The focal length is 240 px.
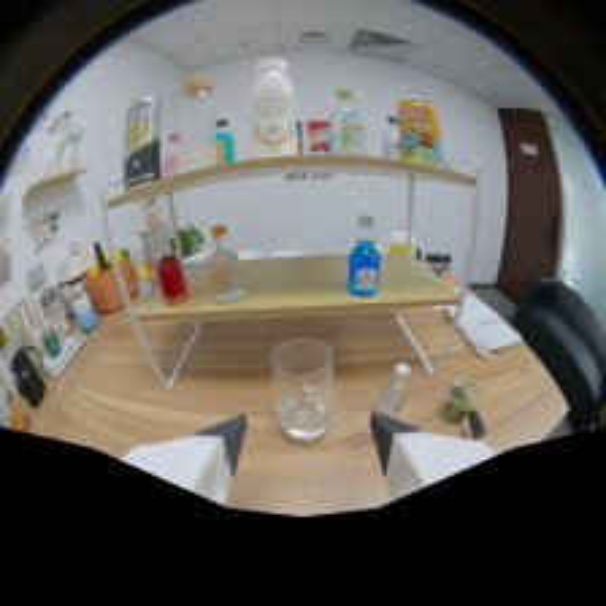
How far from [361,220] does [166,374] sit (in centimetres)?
42.8

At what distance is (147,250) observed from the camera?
0.641 m

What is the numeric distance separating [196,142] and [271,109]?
9.1cm

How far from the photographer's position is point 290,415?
0.242 metres

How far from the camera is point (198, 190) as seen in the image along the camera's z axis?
179.9 centimetres

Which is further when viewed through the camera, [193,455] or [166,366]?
[166,366]

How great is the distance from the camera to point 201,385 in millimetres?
373

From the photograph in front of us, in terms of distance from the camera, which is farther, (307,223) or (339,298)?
(307,223)

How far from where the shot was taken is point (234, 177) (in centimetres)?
27.8

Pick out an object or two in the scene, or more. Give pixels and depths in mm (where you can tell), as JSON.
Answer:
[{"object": "two-tier shelf rack", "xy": [290, 290], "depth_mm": 319}, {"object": "clear bottle", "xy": [225, 269]}, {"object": "dark chair", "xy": [561, 344]}, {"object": "red bottle", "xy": [171, 277], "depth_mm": 282}, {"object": "wooden bench", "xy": [163, 385], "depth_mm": 346}, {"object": "clear glass tumbler", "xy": [301, 388]}]

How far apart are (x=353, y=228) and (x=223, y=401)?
196.7cm

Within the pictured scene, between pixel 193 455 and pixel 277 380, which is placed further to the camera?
pixel 277 380

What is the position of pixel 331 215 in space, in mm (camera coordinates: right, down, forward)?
(247, -785, 1958)

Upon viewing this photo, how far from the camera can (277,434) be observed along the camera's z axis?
292 millimetres

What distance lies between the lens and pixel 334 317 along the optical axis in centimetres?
55.1

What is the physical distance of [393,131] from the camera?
0.919ft

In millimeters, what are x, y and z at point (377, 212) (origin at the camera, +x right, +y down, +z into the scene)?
(670, -834, 1949)

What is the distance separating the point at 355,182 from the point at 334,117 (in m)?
1.872
